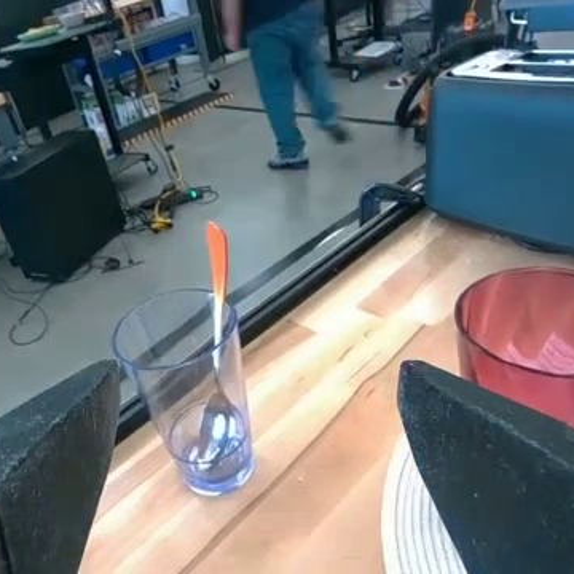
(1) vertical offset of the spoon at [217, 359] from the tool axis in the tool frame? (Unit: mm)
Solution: 99 millimeters down.
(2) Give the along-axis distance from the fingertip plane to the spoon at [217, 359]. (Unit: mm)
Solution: Around 202 millimeters.
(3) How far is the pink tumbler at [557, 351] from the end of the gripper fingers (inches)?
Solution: Around 10.7 inches.
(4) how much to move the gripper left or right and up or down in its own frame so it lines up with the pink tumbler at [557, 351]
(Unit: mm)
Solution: 191 millimeters right, 80 millimeters down.
